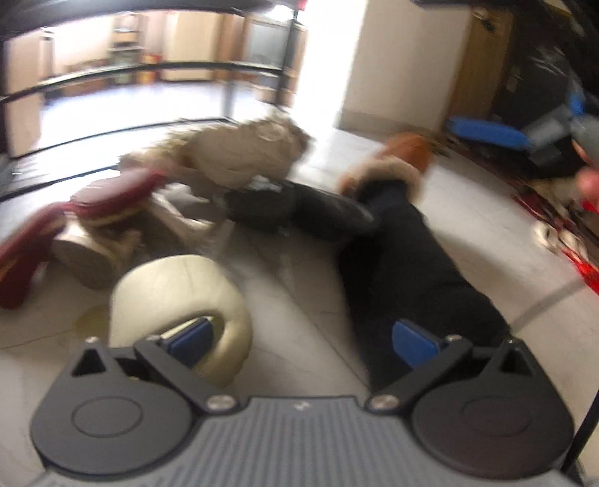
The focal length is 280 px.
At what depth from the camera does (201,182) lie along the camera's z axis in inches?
18.06

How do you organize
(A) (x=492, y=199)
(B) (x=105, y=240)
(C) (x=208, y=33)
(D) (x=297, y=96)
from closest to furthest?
1. (B) (x=105, y=240)
2. (A) (x=492, y=199)
3. (D) (x=297, y=96)
4. (C) (x=208, y=33)

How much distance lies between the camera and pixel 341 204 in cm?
42.7

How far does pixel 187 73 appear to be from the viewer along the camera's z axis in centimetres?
215.7

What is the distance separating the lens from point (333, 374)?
294 mm

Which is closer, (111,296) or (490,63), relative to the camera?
(111,296)

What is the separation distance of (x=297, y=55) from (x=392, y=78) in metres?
0.574

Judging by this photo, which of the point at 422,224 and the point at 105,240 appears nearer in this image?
the point at 105,240

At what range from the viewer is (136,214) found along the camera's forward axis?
311mm

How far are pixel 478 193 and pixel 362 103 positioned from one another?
2.405 ft

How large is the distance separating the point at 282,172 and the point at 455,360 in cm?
46.2

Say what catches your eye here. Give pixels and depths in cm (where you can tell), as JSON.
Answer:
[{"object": "cream slipper", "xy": [176, 289]}, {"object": "beige laced sneaker", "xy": [240, 154], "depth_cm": 38.3}, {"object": "black shoe", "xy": [300, 210]}]

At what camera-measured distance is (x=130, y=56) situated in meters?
1.932

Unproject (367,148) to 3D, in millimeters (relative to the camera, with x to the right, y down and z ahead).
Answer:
(283, -445, 1081)

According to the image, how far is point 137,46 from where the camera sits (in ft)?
6.223

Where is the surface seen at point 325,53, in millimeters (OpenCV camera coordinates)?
(133, -1044, 1162)

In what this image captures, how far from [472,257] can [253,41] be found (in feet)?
9.634

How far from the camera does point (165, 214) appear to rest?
32.8 centimetres
